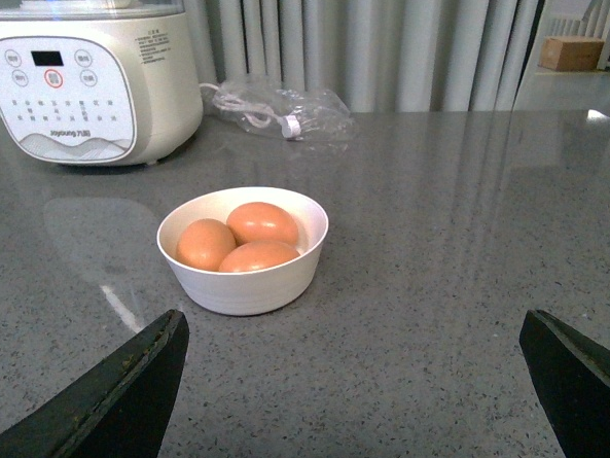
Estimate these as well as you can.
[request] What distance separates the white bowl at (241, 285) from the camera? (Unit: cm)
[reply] 24.8 centimeters.
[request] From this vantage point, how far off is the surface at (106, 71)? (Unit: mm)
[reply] 417 millimeters.
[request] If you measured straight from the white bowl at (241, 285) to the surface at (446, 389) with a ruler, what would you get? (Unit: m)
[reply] 0.131 meters.
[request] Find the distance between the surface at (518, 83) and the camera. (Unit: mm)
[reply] 704 millimeters.
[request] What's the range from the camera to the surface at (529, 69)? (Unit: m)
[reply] 0.691 meters.
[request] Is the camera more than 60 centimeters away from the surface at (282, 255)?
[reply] No.
